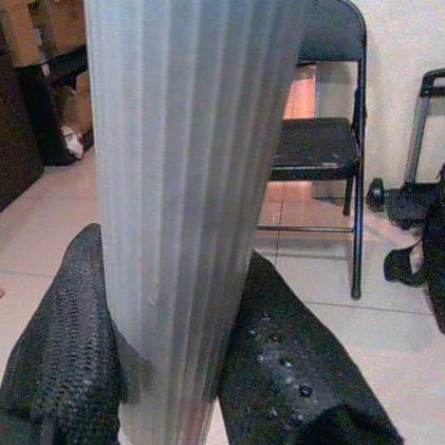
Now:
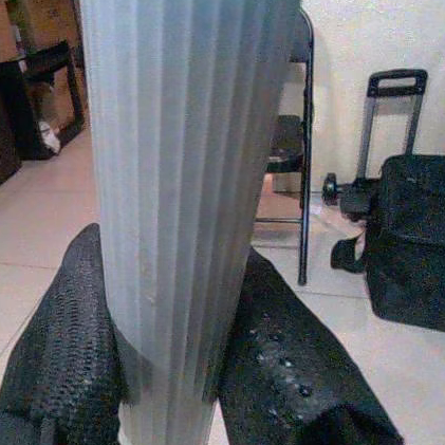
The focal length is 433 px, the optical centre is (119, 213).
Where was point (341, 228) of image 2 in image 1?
[392, 237]
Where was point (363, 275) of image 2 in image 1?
[423, 288]
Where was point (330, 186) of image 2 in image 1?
[377, 192]
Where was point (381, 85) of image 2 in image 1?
[436, 83]
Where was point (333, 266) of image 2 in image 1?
[388, 279]
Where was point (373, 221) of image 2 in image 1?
[435, 230]
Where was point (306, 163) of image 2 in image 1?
[360, 169]
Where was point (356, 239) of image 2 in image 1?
[411, 249]
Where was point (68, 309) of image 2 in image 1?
on the gripper
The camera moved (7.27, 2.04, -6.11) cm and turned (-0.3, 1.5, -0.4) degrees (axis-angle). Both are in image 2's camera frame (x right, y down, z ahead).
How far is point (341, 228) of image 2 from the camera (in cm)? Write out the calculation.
Match in image 1: (392, 237)
Lens distortion: small
Corrected for the turn = (392, 237) rotated by (0.3, -1.5, 0.4) degrees = (376, 236)
Disparity in x = 376 - 341 = 35 px
Pixels from centre = 376 - 119 = 257 px
Depth = (focal length × move right - pixels from centre × move ahead) / disparity = (433 × 7.27 - 257 × (-6.11)) / 35 = (3147.91 - (-1570.27)) / 35 = 4718.18 / 35 = 134.8 cm
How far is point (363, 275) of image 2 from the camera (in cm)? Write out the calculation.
Match in image 1: (423, 288)
Lens distortion: small
Corrected for the turn = (423, 288) rotated by (0.3, -1.5, 0.4) degrees = (406, 286)
Disparity in x = 406 - 363 = 43 px
Pixels from centre = 406 - 119 = 287 px
Depth = (focal length × move right - pixels from centre × move ahead) / disparity = (433 × 7.27 - 287 × (-6.11)) / 43 = (3147.91 - (-1753.57)) / 43 = 4901.48 / 43 = 114.0 cm
